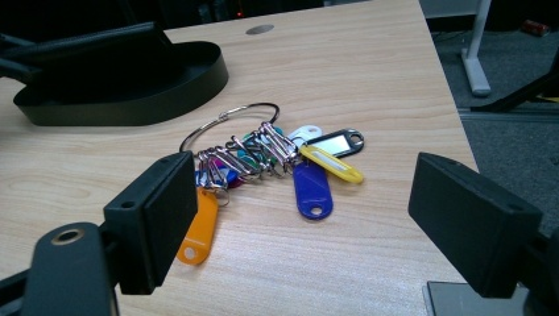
Question: What's the depth to point (83,188)? A rough figure will do. Reply in plain English.
Answer: The z-distance from the camera to point (83,188) is 24 centimeters.

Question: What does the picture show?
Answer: A metal ring holding several colorful plastic tags lies on a light wood table between two black gripper fingers, with a black tray-like object behind it.

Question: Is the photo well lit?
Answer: Yes, the tabletop is clearly lit, though the background is darker.

Question: Could you estimate how far the point at pixel (264,158) is from the camera? A rough figure will do. Reply in plain English.
Answer: Along the camera's viewing axis, the point at pixel (264,158) is 20 centimeters out.

